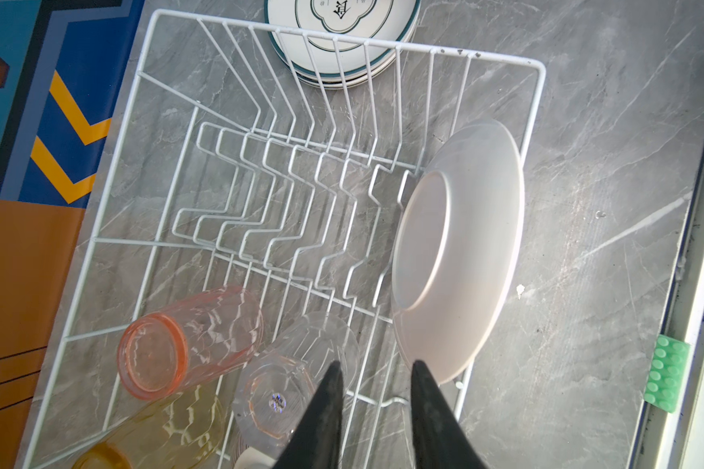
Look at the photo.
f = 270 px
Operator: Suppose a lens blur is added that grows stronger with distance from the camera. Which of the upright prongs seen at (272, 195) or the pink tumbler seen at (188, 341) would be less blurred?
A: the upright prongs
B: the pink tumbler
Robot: B
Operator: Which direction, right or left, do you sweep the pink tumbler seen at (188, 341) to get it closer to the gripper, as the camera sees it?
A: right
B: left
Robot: A
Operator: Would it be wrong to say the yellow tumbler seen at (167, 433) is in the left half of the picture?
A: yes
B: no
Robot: B
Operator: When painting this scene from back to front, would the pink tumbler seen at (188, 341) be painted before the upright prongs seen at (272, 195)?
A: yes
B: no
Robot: B
